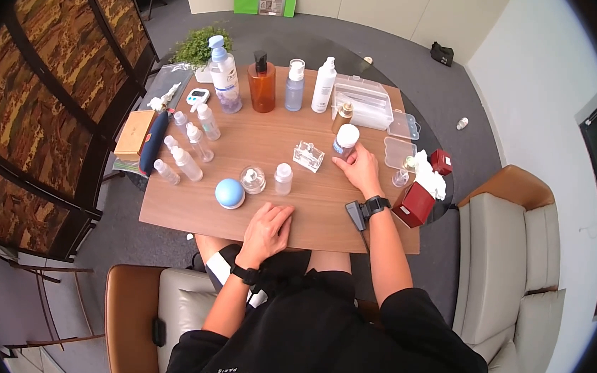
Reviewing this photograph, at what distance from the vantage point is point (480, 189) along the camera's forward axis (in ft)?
3.28

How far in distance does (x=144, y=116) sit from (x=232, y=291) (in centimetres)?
57.0

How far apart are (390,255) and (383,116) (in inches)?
15.35

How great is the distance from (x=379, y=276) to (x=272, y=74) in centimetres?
53.0

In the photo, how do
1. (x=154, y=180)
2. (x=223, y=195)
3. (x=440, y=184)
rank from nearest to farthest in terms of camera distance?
(x=223, y=195) < (x=154, y=180) < (x=440, y=184)

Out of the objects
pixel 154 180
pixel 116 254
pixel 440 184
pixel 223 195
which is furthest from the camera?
pixel 116 254

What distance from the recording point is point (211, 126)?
0.49m

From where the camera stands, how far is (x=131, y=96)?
1215 millimetres

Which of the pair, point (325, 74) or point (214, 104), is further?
point (214, 104)

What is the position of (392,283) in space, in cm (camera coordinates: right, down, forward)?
(19.7, 20.1, 39.4)

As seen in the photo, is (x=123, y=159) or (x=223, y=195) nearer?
(x=223, y=195)

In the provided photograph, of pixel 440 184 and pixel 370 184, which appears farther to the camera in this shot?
pixel 440 184

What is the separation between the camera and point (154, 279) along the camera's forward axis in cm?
59.3

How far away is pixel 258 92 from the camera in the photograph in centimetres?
55.2

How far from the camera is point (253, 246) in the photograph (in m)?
0.43

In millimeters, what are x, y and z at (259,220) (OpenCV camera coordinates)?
(-77, 67, 430)

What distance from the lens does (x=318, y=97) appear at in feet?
1.82

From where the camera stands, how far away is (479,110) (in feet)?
5.83

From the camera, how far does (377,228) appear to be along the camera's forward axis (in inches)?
17.73

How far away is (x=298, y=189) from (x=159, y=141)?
0.42 metres

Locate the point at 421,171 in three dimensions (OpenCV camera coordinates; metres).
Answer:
(0.366, -0.045, 0.581)

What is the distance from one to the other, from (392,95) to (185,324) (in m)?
1.00

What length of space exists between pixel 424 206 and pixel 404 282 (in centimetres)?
18.9
